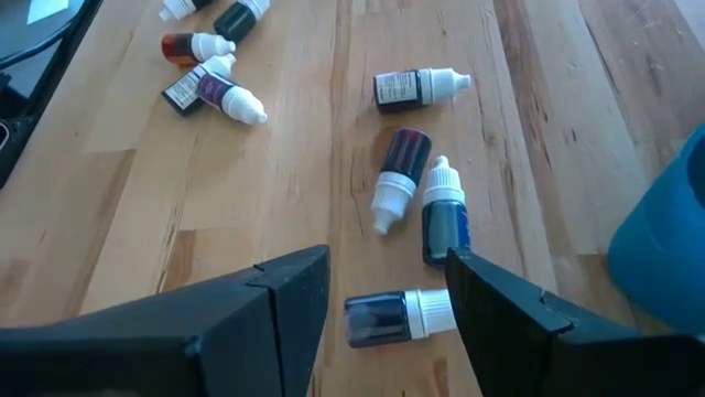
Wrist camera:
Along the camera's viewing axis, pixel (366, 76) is 208 mm out.
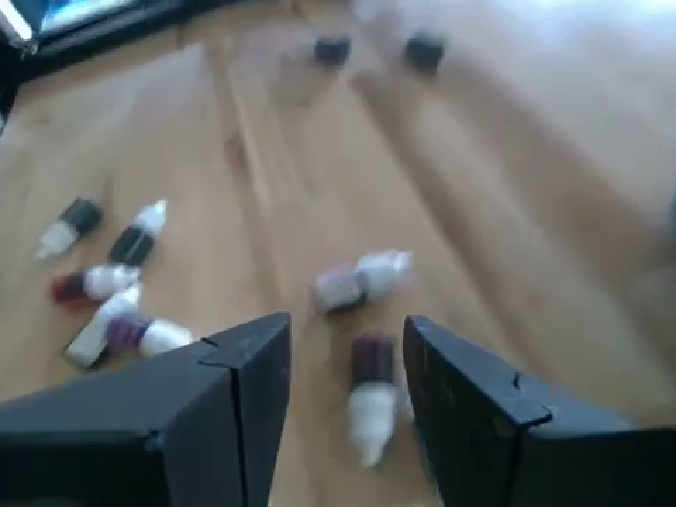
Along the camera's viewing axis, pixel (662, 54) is 293 mm out.
